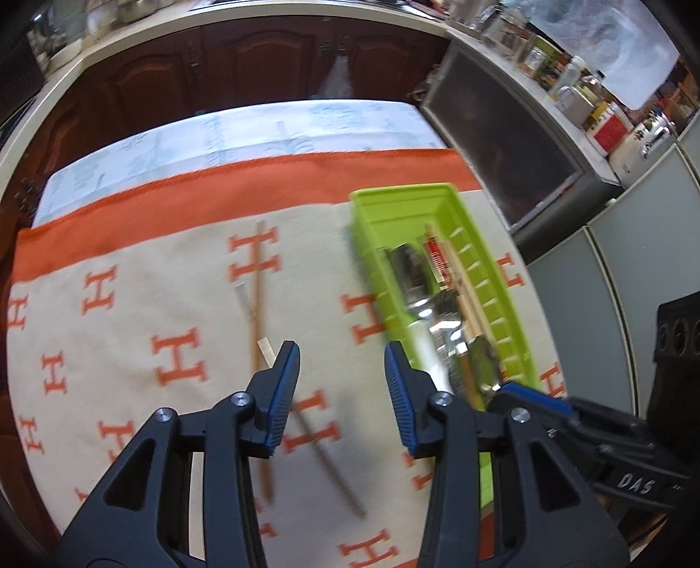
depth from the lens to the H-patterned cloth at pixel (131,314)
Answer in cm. 17.9
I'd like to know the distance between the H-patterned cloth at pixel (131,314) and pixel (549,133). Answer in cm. 76.5
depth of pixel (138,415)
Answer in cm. 14.8
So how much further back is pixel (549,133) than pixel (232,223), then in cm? 17.3
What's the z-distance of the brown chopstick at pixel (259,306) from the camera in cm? 20.7
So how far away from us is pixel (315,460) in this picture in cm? 16.7
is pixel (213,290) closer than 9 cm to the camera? No.
